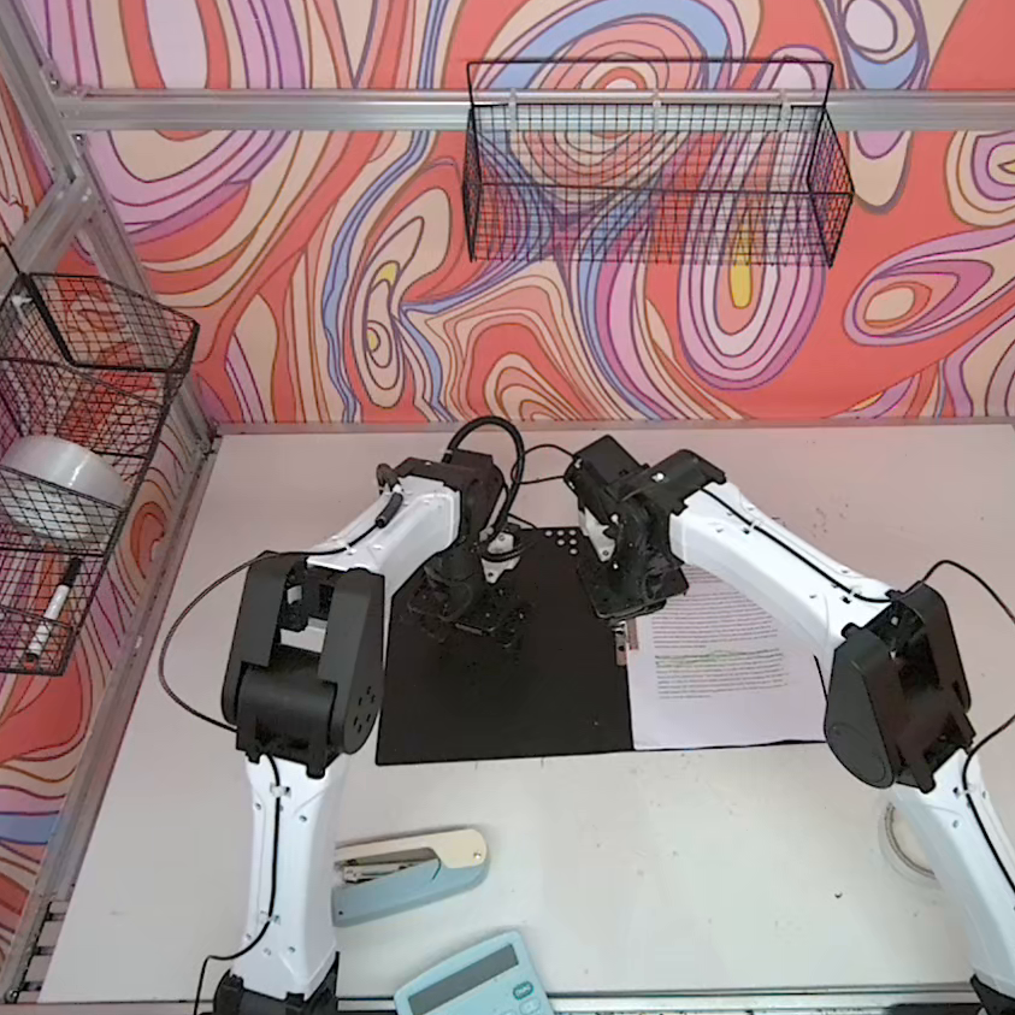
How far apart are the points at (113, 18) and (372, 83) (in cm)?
24.9
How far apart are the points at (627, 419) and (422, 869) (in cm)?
69.3
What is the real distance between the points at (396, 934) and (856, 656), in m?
0.527
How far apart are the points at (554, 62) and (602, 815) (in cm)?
77.5
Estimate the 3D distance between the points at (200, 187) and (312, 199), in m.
0.122
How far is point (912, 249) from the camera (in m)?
1.079
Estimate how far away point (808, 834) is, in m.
0.877
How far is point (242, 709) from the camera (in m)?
0.594
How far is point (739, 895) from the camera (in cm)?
83.7
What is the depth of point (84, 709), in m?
0.988
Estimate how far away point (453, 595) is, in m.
0.885
